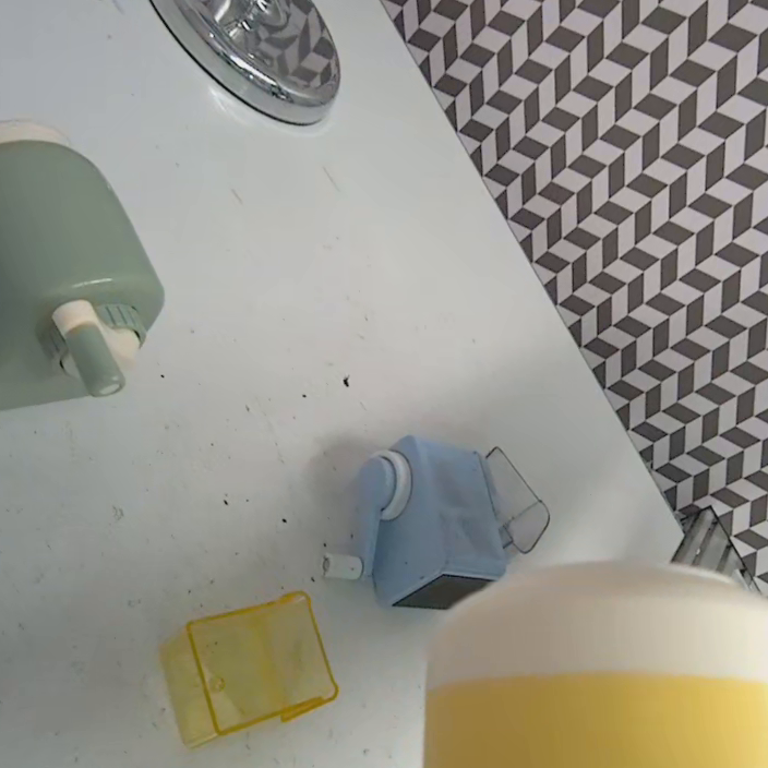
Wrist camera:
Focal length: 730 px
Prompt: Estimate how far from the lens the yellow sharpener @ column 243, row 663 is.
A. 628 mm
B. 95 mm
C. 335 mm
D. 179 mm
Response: C

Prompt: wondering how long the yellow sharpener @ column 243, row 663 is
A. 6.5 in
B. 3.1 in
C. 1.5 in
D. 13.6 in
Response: B

